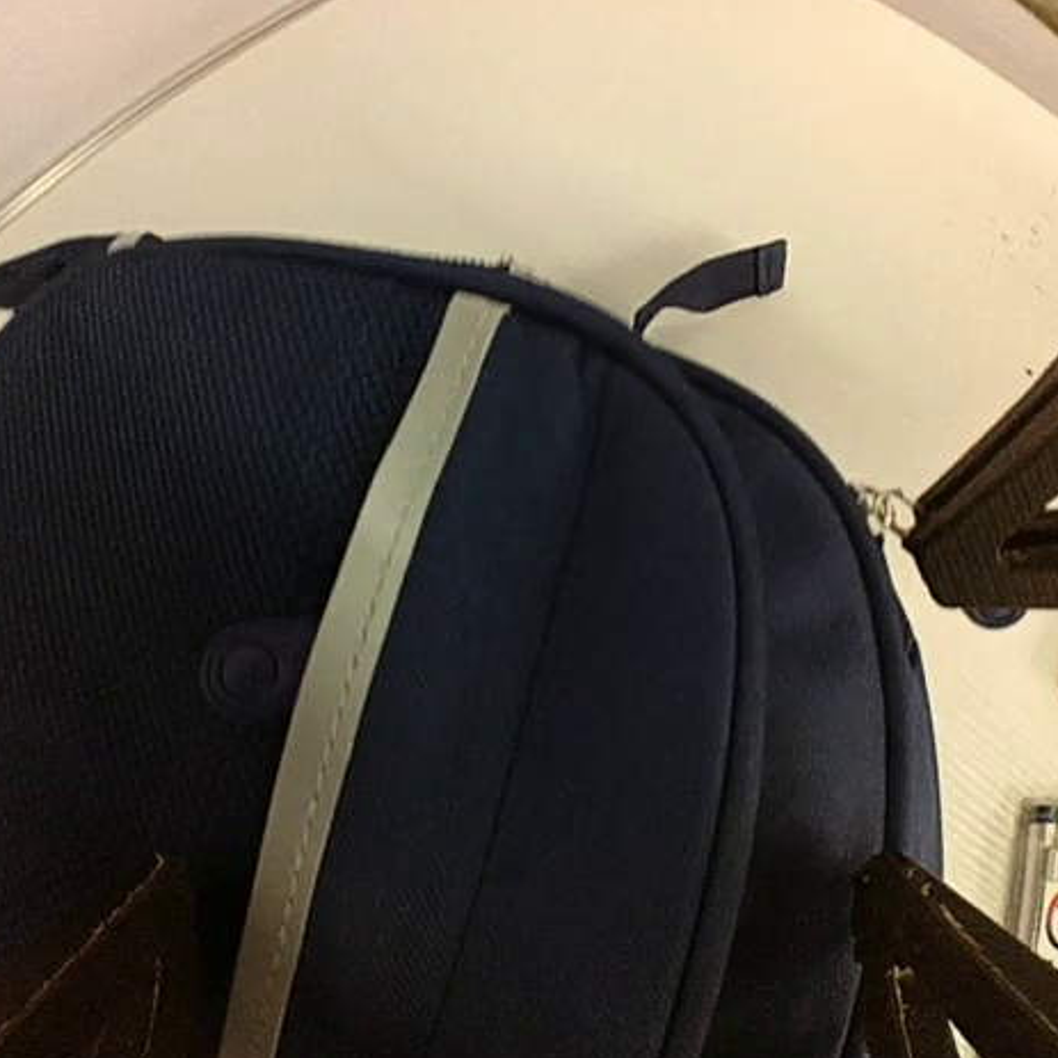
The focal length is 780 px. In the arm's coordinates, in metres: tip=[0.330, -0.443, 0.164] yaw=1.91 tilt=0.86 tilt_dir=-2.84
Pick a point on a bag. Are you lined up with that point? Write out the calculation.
Bag: pixel (334, 579)
Where the gripper would land if lowered straight down: (538, 902)
Error right in the picture ≈ -0.028 m
Error up in the picture ≈ 0.043 m
Picture right, in the arm's axes = (cos(yaw), sin(yaw)) = (cos(1.91), sin(1.91)) = (-0.333, 0.943)
Picture up, in the arm's axes = (-sin(yaw), cos(yaw)) = (-0.943, -0.333)
Move = error right × picture right + error up × picture up = -0.028 × (-0.333, 0.943) + 0.043 × (-0.943, -0.333) = (-0.031, -0.041) m
Goal = tip + move = (0.330, -0.443) + (-0.031, -0.041) = (0.299, -0.484) m
Distance to move = √((-0.031)² + (-0.041)²) = 0.051 m
Lined up (within 0.02 m)? 0.051 ≥ 0.02, so no
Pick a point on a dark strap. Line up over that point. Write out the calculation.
Dark strap: pixel (750, 273)
Where the gripper would land if lowered straight down: (538, 902)
Error right in the picture ≈ 0.100 m
Error up in the picture ≈ 0.234 m
Picture right, in the arm's axes = (cos(yaw), sin(yaw)) = (cos(1.91), sin(1.91)) = (-0.333, 0.943)
Picture up, in the arm's axes = (-sin(yaw), cos(yaw)) = (-0.943, -0.333)
Move = error right × picture right + error up × picture up = 0.100 × (-0.333, 0.943) + 0.234 × (-0.943, -0.333) = (-0.254, 0.016) m
Goal = tip + move = (0.330, -0.443) + (-0.254, 0.016) = (0.076, -0.427) m
Distance to move = √((-0.254)² + 0.016²) = 0.255 m
Lined up before moving (within 0.02 m)? 0.255 ≥ 0.02, so no
